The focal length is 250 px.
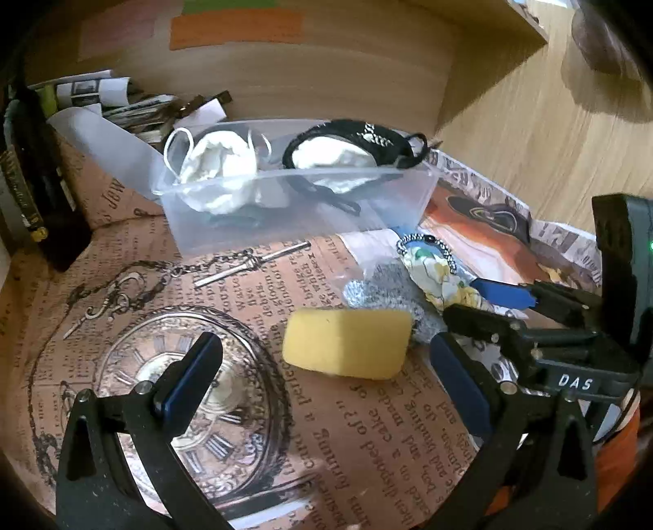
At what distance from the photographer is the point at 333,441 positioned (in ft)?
0.358

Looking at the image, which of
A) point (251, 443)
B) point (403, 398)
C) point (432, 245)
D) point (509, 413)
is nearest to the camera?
point (509, 413)

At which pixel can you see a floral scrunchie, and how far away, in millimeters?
(436, 277), 154 millimeters

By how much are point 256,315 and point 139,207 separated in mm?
175

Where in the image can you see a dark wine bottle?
(36, 179)

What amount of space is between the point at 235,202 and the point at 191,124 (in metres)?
0.200

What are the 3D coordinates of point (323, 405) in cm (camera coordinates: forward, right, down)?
(12.5, -0.2, 7.9)

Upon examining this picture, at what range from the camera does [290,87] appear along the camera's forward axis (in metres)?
0.335

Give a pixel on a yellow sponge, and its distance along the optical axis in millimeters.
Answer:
(346, 343), 121 millimeters

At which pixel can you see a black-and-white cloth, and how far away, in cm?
[355, 151], 21.8 cm

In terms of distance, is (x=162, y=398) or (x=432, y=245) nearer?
(x=162, y=398)

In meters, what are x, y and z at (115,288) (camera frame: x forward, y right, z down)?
(0.157, -0.180, 0.021)

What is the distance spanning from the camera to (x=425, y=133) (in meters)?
0.469

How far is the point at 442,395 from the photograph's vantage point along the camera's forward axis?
0.133 meters

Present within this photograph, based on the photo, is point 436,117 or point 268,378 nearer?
point 268,378

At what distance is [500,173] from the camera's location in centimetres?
34.3

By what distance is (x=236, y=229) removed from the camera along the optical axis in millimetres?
197

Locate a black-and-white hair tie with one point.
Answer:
(427, 248)

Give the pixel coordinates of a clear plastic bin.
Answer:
(212, 211)

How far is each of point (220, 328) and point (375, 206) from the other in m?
0.172

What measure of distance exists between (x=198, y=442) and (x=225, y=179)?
0.545 ft

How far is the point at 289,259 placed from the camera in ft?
0.692

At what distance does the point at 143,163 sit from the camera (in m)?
0.220
